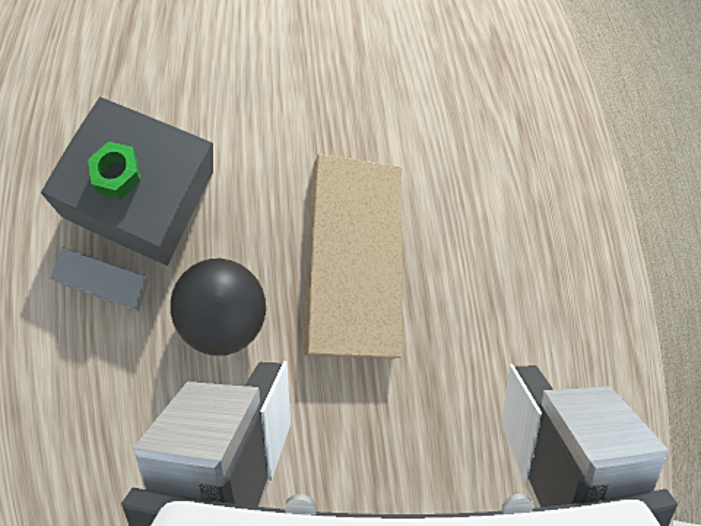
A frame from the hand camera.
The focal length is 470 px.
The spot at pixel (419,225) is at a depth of 0.40 m.
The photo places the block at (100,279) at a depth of 0.31 m.
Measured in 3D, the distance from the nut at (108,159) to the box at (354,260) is 0.20 m.
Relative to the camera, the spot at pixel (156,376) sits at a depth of 0.32 m.
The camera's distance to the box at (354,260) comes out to 0.36 m.
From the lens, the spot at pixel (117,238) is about 0.31 m away.
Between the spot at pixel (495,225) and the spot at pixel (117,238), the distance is 0.33 m.
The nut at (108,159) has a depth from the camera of 0.29 m.
